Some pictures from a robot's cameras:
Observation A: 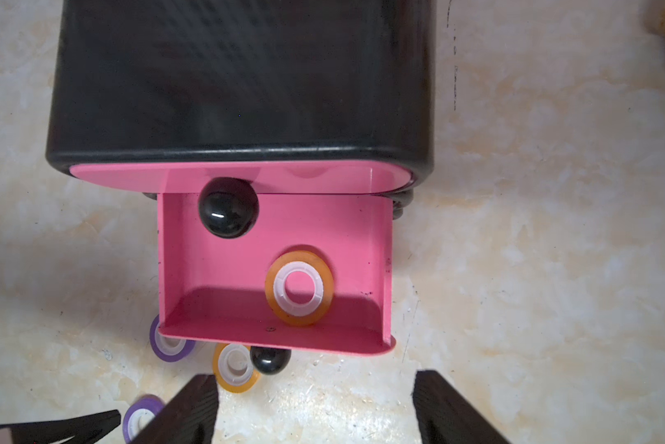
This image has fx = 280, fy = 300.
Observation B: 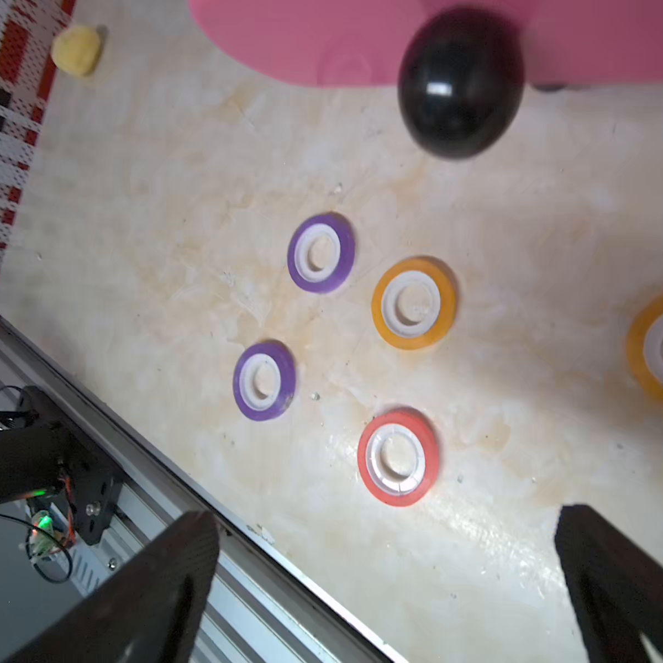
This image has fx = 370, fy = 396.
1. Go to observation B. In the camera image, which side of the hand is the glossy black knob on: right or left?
right
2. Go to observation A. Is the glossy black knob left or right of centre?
left
